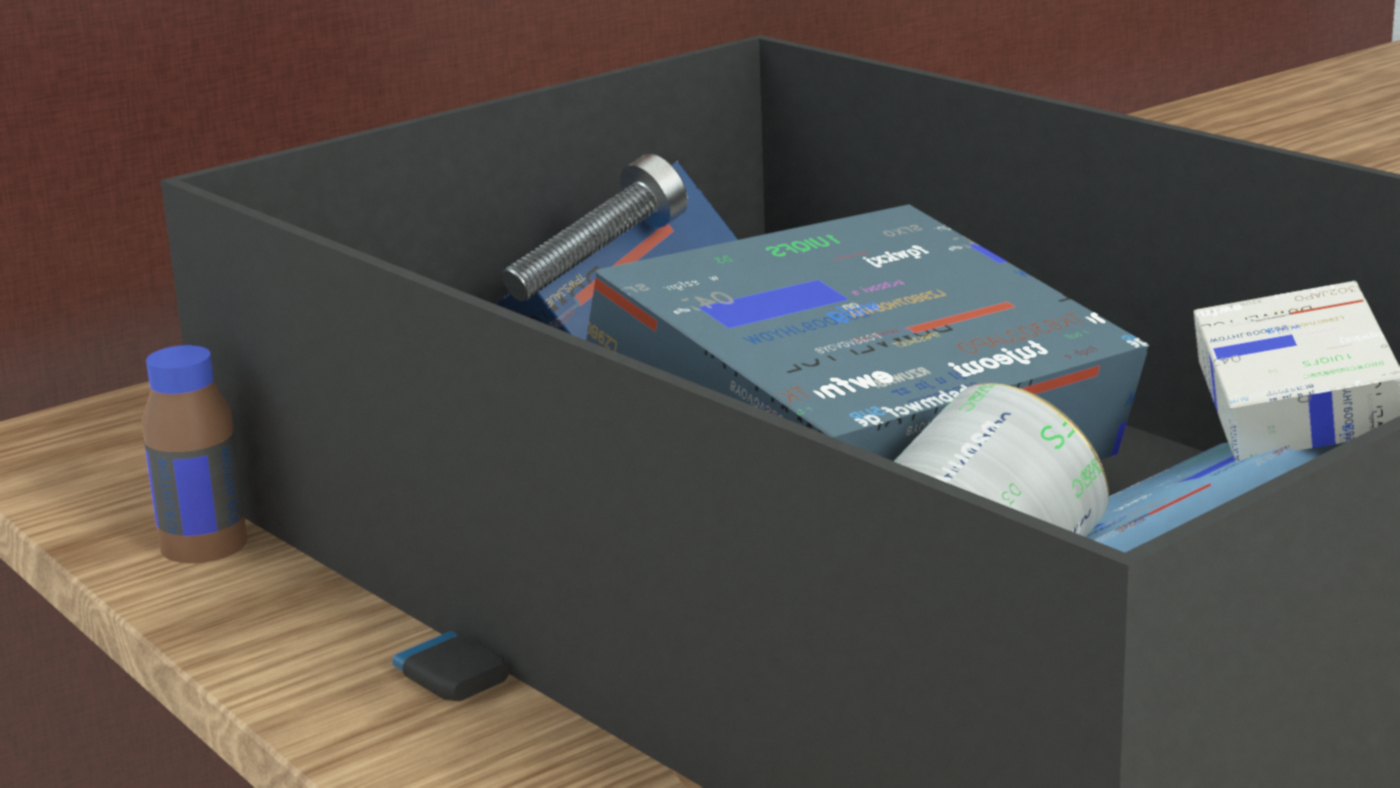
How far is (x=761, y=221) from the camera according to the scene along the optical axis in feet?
4.468

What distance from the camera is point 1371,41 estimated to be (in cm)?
209.7

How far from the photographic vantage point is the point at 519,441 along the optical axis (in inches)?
35.66

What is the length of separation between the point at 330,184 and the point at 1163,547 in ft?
1.963

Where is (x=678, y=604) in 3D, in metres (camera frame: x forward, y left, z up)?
(0.851, 0.008, -0.081)

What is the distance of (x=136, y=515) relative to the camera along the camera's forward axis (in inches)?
44.59

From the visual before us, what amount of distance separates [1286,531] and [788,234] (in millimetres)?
354

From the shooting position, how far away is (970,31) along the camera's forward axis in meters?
1.773

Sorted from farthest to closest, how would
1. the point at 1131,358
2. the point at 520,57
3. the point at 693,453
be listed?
the point at 520,57
the point at 1131,358
the point at 693,453

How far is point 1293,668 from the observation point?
74.7 centimetres

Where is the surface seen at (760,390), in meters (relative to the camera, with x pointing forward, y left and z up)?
(0.885, -0.024, 0.001)

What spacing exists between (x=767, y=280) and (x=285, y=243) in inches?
8.78

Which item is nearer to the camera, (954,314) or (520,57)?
(954,314)

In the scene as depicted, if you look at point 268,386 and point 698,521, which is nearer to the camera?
point 698,521

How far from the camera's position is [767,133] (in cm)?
133.9

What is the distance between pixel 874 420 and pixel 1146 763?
0.216 metres

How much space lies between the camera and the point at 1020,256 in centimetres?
120.8
